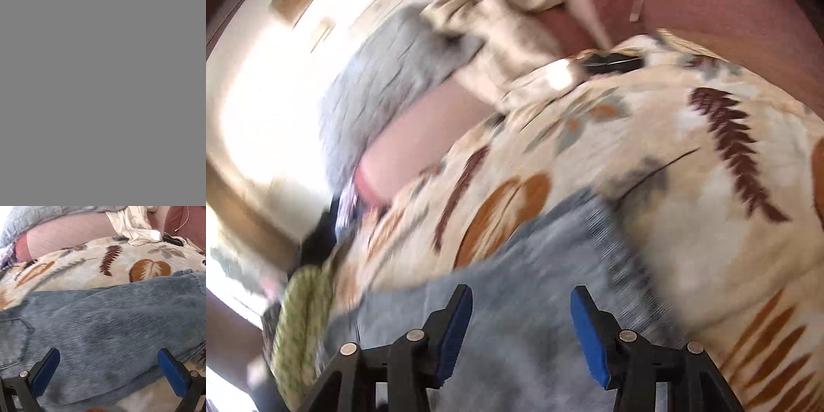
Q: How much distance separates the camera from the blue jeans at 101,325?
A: Approximately 15.6cm
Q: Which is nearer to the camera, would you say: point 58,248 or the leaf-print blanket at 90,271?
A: The leaf-print blanket at 90,271
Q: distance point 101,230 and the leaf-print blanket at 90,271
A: Approximately 32.0cm
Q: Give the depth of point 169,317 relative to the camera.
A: Approximately 16.1cm
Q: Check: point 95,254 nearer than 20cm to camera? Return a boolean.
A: False
